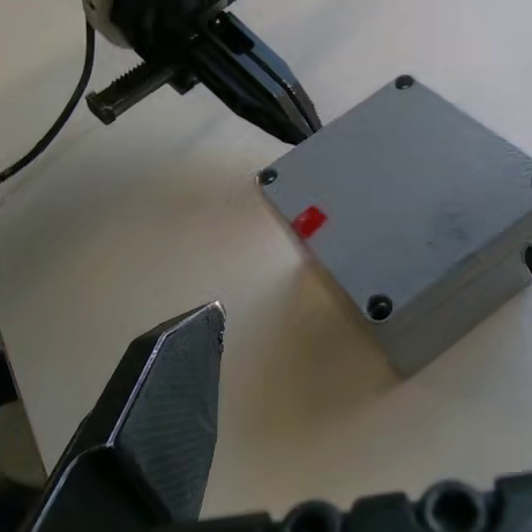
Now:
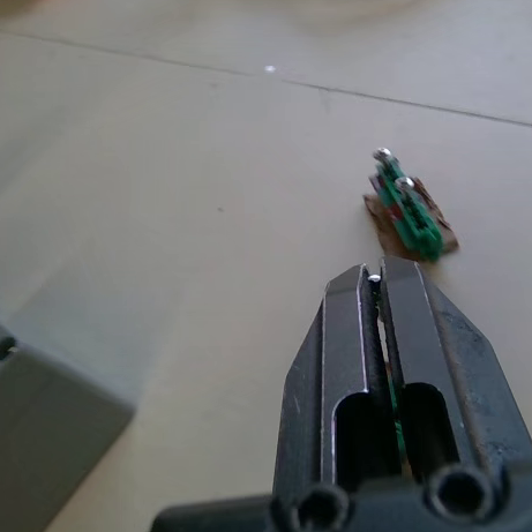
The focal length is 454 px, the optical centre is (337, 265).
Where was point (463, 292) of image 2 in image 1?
out of view
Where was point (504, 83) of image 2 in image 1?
out of view
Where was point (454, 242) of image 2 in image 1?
out of view
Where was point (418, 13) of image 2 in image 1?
out of view
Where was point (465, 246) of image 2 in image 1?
out of view
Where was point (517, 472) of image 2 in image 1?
on the gripper
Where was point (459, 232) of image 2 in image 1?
out of view
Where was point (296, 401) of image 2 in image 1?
on the gripper
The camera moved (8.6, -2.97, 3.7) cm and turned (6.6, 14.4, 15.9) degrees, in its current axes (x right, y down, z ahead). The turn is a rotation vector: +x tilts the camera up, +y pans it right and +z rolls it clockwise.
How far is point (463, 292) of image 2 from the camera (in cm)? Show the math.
In image 1: out of view, so can't triangulate
Estimated depth ≈ 16.1 cm
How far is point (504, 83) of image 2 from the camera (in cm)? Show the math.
In image 1: out of view, so can't triangulate
Estimated depth ≈ 21.7 cm
